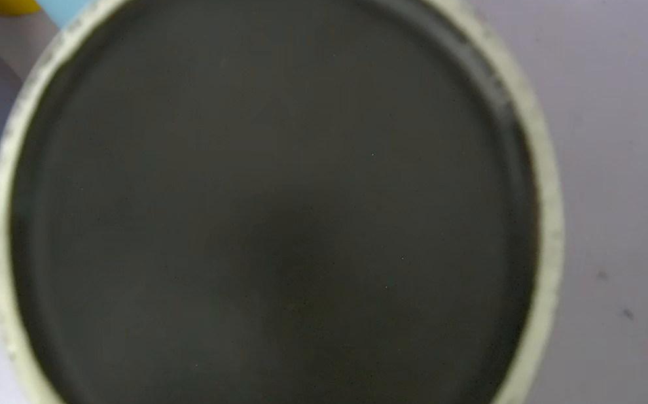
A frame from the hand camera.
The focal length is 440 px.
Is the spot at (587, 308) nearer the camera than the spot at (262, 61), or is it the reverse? spot at (262, 61)
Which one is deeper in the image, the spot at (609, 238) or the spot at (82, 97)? spot at (609, 238)
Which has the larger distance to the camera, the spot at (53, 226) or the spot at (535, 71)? spot at (535, 71)
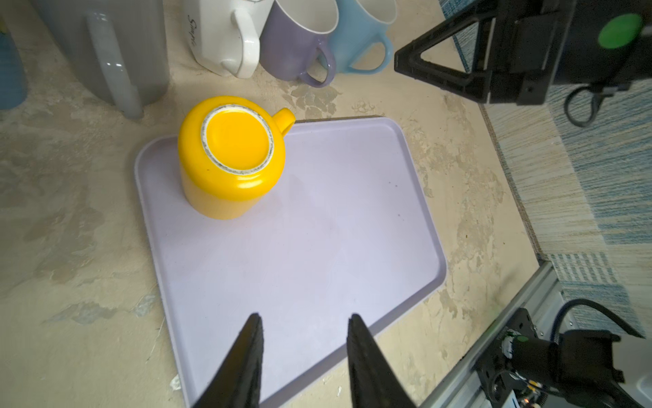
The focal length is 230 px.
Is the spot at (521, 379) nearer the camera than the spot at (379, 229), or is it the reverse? spot at (379, 229)
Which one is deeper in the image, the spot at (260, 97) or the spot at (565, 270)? spot at (565, 270)
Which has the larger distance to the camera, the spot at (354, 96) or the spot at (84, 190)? spot at (354, 96)
